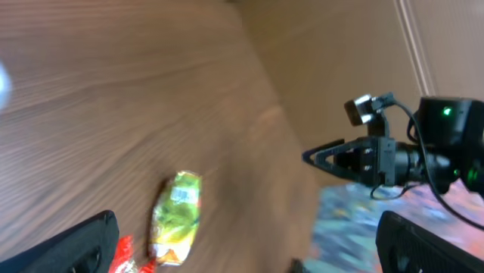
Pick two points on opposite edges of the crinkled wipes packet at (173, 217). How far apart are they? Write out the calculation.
Physical span ≈ 6.8 cm
Edge pixels: (152, 215), (198, 220)
Apparent span = √((198 - 152)² + (220 - 215)²) = 46 px
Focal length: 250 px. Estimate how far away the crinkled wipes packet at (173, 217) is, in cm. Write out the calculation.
Depth = focal length × physical span / apparent span = 250 × 6.8 / 46 = 37.0 cm
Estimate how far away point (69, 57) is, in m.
0.339
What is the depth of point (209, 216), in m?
0.467
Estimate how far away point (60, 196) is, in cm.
28.5
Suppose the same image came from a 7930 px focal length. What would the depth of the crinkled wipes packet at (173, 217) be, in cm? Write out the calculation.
Depth = focal length × physical span / apparent span = 7930 × 6.8 / 46 = 1172.3 cm
